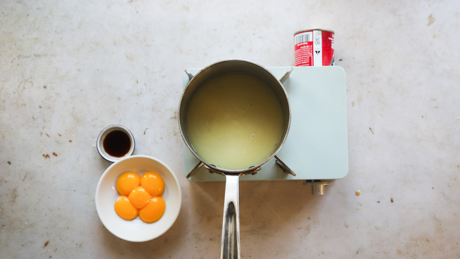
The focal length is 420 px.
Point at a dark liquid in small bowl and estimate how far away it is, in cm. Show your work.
Pixel: (117, 143)
Endpoints: (102, 143), (130, 143)
Size in pixels = 130 − 102 = 28 px
True size ≈ 5.1 cm
Distance = focal length × true size ÷ size in pixels = 420 × 5.1 ÷ 28 = 76.5 cm
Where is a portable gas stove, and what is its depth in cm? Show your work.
Pixel: (305, 130)
Endpoints: (191, 180), (345, 97)
Size in pixels = √((345 − 191)² + (180 − 97)²) = 175 px
True size ≈ 28.3 cm
Distance = focal length × true size ÷ size in pixels = 420 × 28.3 ÷ 175 = 67.9 cm
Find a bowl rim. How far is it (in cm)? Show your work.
Pixel: (125, 160)
Endpoints: (95, 194), (181, 198)
Size in pixels = √((181 − 95)² + (198 − 194)²) = 86 px
True size ≈ 14.7 cm
Distance = focal length × true size ÷ size in pixels = 420 × 14.7 ÷ 86 = 71.8 cm
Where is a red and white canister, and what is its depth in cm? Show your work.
Pixel: (314, 48)
Endpoints: (294, 51), (333, 45)
Size in pixels = √((333 − 294)² + (51 − 45)²) = 39 px
True size ≈ 6.5 cm
Distance = focal length × true size ÷ size in pixels = 420 × 6.5 ÷ 39 = 70.0 cm
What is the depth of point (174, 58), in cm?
77.0
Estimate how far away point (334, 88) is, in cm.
67.5
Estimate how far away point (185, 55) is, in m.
0.769
